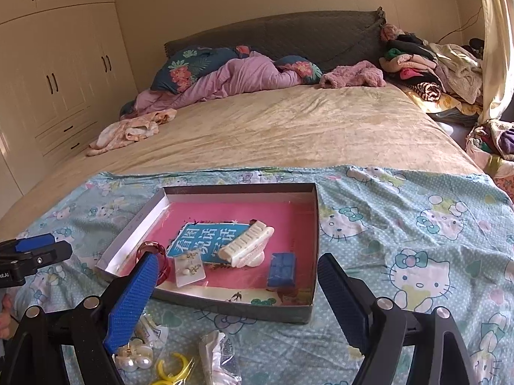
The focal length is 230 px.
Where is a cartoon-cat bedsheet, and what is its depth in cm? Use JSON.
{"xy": [430, 240], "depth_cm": 23.7}
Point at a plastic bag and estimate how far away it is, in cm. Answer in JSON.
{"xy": [216, 348], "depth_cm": 19.1}
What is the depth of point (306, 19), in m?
1.465
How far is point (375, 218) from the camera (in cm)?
30.7
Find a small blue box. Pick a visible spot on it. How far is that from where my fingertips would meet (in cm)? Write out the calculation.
Where the fingertips would meet: at (239, 258), depth ≈ 12.9 cm
Small blue box: at (282, 271), depth ≈ 24.6 cm
Ahead = object depth - fingertip depth = 24.6 - 12.9 = 11.7 cm
Right of the fingertips ≈ 4.9 cm
Down from the fingertips ≈ 4.9 cm
Total distance = √(ahead² + right² + down²) = √(11.7² + 4.9² + 4.9²) = 13.6 cm
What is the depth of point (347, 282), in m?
0.085
